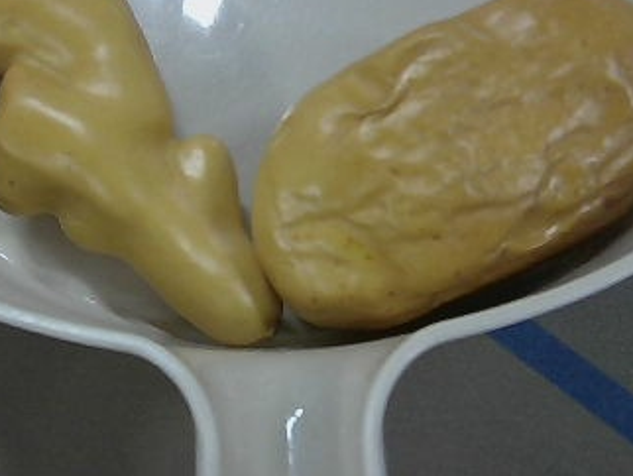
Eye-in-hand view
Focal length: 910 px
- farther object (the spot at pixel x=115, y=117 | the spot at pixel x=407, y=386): spot at pixel x=407, y=386
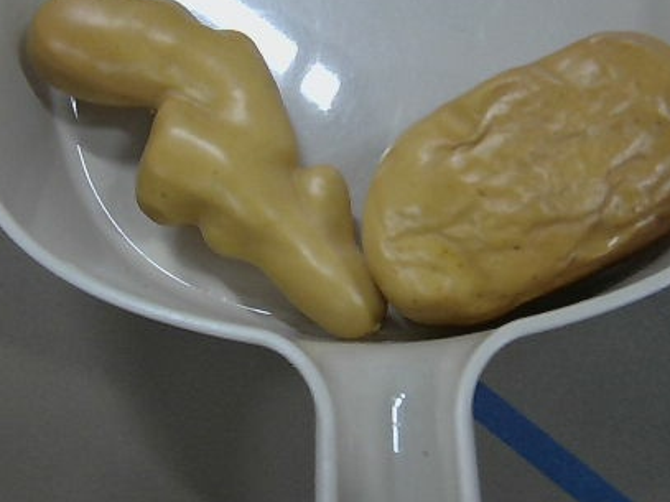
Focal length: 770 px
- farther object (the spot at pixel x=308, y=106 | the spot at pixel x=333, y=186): spot at pixel x=308, y=106
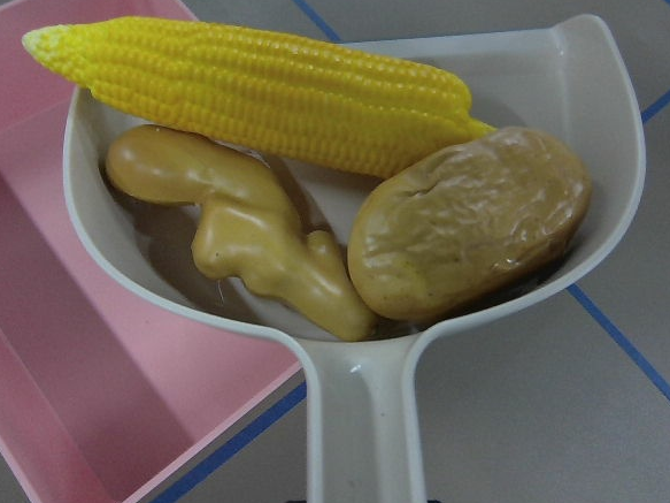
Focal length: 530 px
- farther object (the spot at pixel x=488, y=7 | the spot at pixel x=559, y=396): spot at pixel x=488, y=7
